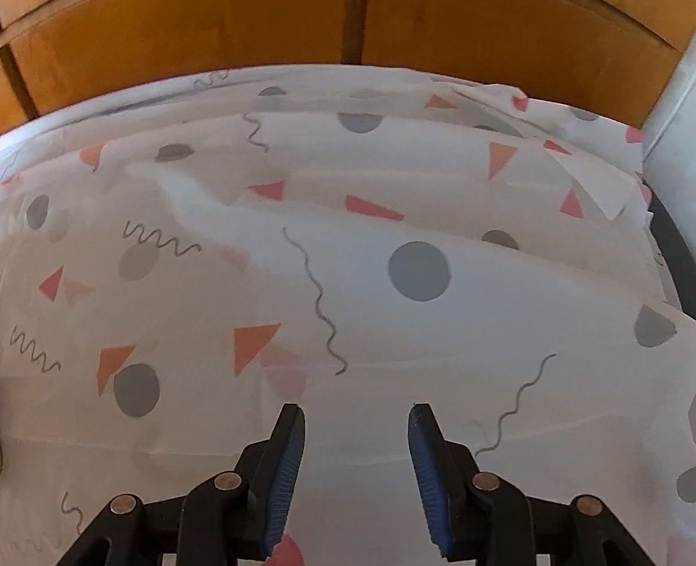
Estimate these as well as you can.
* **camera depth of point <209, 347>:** 18 cm.
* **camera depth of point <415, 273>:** 18 cm.
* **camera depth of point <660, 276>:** 23 cm.
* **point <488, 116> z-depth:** 27 cm.
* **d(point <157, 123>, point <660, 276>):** 47 cm.
